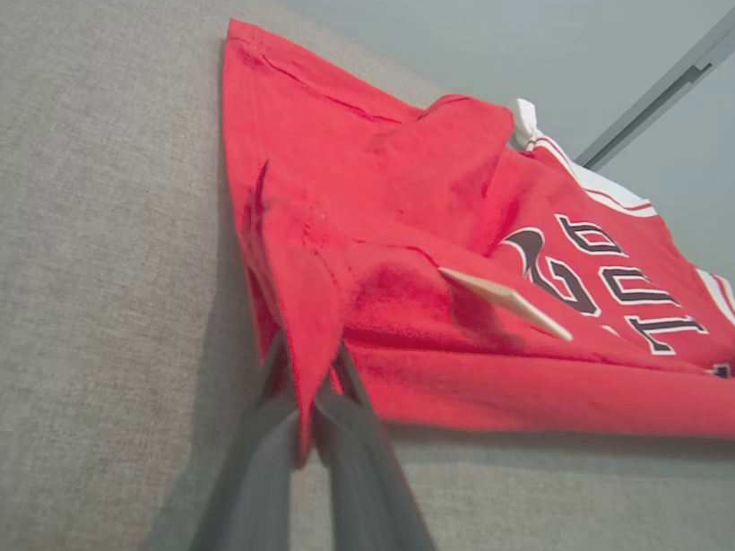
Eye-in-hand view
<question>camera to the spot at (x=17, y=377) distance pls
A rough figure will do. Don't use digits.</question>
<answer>Ten centimetres.</answer>
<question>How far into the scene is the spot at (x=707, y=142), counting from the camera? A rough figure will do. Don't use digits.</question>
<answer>Eighty-four centimetres.</answer>
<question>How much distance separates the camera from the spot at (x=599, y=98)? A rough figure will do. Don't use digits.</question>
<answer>Seventy-four centimetres.</answer>
